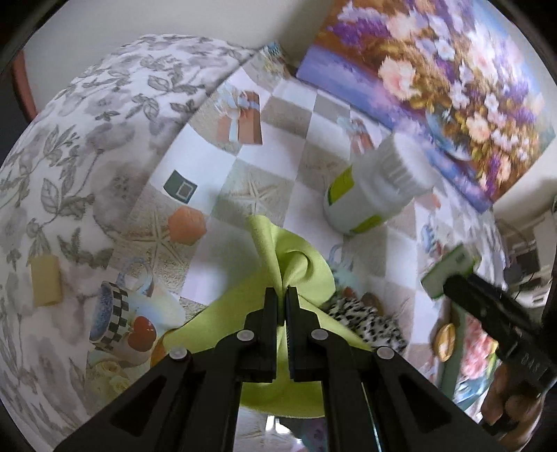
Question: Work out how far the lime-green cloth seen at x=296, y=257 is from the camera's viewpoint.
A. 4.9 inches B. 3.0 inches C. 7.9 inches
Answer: A. 4.9 inches

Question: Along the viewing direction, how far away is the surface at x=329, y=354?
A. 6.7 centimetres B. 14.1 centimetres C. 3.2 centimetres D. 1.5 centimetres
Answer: A. 6.7 centimetres

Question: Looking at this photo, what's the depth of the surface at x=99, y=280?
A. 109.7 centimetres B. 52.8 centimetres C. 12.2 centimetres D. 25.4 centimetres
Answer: C. 12.2 centimetres

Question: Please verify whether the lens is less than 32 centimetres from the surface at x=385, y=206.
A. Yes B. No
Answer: A. Yes

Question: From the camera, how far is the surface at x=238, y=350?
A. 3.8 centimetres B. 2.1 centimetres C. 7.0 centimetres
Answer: C. 7.0 centimetres

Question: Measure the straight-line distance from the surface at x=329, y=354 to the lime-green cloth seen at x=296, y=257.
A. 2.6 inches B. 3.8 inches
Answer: A. 2.6 inches

